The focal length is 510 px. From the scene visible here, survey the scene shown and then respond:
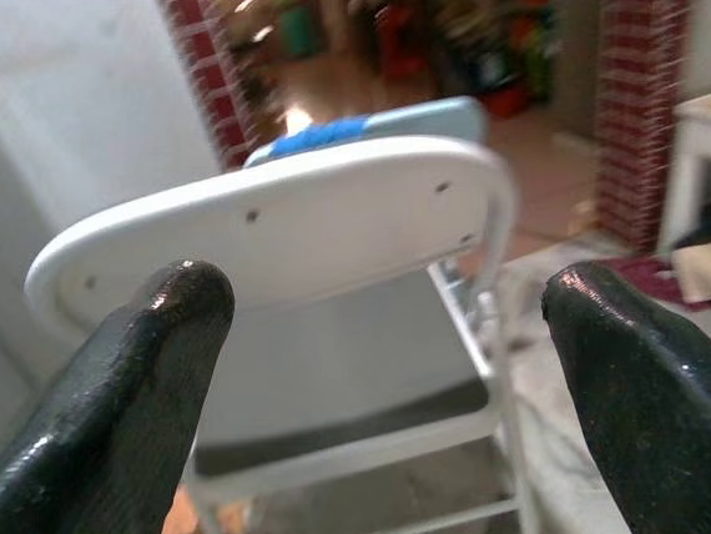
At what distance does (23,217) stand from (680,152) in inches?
52.78

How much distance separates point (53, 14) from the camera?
30.25 inches

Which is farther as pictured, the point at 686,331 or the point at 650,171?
the point at 650,171

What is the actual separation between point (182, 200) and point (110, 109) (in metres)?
0.634

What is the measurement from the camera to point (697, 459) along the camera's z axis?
6.1 cm

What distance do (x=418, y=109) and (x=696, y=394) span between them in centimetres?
66.9

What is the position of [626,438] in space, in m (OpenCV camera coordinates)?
(0.040, 0.025, 0.075)

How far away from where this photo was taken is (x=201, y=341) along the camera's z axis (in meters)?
0.087

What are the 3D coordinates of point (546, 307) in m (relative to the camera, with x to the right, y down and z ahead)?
(0.038, 0.008, 0.101)

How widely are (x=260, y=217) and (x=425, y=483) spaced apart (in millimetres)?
756

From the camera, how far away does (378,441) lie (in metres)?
0.536

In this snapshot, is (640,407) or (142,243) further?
(142,243)

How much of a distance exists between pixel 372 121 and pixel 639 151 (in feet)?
2.787

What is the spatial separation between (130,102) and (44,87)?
13.1 cm

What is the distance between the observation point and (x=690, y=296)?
1136mm

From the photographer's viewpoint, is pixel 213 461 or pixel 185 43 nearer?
pixel 213 461

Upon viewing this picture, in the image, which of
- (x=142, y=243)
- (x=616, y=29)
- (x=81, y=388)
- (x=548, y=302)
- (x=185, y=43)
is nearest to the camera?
(x=81, y=388)

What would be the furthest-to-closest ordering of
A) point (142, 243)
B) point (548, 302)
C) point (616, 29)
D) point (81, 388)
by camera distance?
point (616, 29) → point (142, 243) → point (548, 302) → point (81, 388)

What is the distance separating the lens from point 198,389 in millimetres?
87

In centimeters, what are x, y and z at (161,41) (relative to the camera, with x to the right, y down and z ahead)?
(-31.2, -36.2, 80.3)

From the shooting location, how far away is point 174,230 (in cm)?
32.9

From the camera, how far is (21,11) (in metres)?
0.764

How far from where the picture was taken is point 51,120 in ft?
2.688
